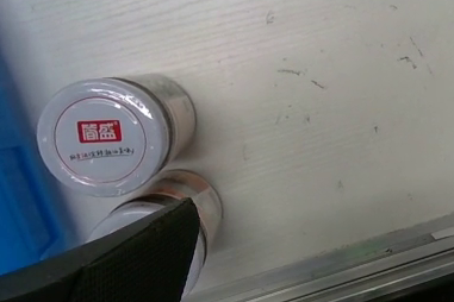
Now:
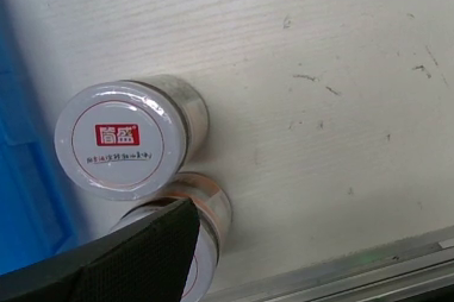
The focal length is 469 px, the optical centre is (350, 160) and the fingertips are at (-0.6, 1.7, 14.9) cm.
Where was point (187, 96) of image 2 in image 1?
[171, 93]
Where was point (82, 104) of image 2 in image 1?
[64, 101]
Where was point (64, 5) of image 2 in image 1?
[47, 7]
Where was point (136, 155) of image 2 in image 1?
[118, 151]
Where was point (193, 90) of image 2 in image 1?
[179, 88]
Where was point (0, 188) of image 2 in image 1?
out of view
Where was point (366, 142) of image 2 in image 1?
[354, 134]
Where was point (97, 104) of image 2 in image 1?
[78, 101]
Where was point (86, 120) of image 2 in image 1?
[68, 118]
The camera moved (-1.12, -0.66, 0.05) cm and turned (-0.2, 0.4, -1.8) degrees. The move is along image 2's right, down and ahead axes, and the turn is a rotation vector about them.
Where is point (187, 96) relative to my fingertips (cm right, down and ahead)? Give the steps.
In image 1: (171, 93)
Lens distortion: small
With the camera's turn undone = (171, 93) rotated by (0.2, -0.4, 1.8) degrees = (169, 85)
Parallax in x = 169 − 187 = -18 px
Pixels from centre = 169 − 350 = -181 px
Depth = (focal length × move right − pixels from centre × move ahead) ÷ parallax = (469 × (-1.12) − (-181) × 0.05) ÷ (-18) = (-525.28 − (-9.05)) ÷ (-18) = -516.23 ÷ (-18) = 28.7 cm
Right of the camera = (x − centre x) × depth ÷ focal length = (187 − 350) × 28.7 ÷ 469 = -10.0 cm
Down from the camera = (y − centre y) × depth ÷ focal length = (96 − 160) × 28.7 ÷ 469 = -3.9 cm
Offset = (right, down, depth) − fingertips = (-10.0, -3.9, 28.7) − (-0.6, 1.7, 14.9) = (-9.4, -5.6, 13.8) cm
Between the fingers? no
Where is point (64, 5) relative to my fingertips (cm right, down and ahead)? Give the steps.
In image 1: (47, 7)
Lens distortion: small
With the camera's turn undone = (47, 7) rotated by (0.2, -0.4, 1.8) degrees = (47, -5)
Parallax in x = 47 − 64 = -17 px
Pixels from centre = 47 − 350 = -303 px
Depth = (focal length × move right − pixels from centre × move ahead) ÷ parallax = (469 × (-1.12) − (-303) × 0.05) ÷ (-17) = (-525.28 − (-15.15)) ÷ (-17) = -510.13 ÷ (-17) = 30.0 cm
Right of the camera ≈ -18.6 cm
Down from the camera ≈ -10.1 cm
Offset = (right, down, depth) − fingertips = (-18.6, -10.1, 30.0) − (-0.6, 1.7, 14.9) = (-18.0, -11.8, 15.1) cm
Between the fingers? no
